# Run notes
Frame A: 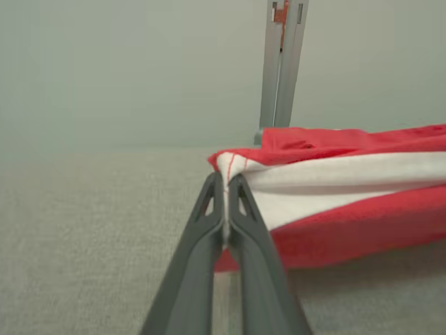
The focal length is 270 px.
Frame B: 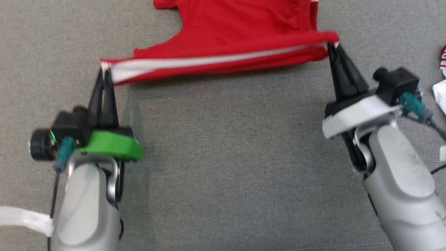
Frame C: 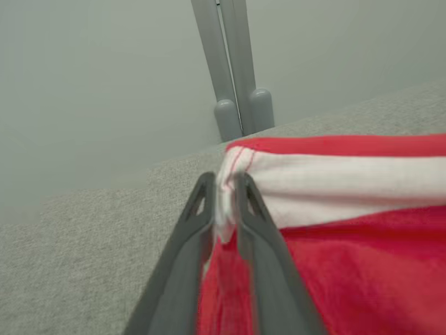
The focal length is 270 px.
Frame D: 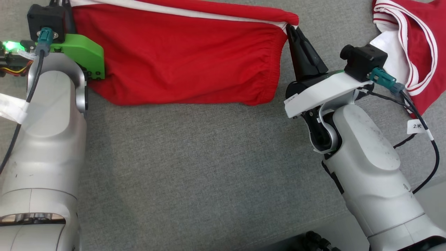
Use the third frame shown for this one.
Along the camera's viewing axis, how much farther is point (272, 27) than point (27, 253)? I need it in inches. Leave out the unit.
10.4
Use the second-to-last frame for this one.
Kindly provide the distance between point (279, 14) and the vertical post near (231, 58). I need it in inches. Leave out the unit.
3.6
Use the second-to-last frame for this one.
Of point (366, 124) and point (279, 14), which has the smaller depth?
point (366, 124)
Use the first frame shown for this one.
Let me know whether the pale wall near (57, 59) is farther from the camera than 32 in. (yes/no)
no
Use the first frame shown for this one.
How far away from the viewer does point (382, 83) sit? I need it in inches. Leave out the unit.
23.3
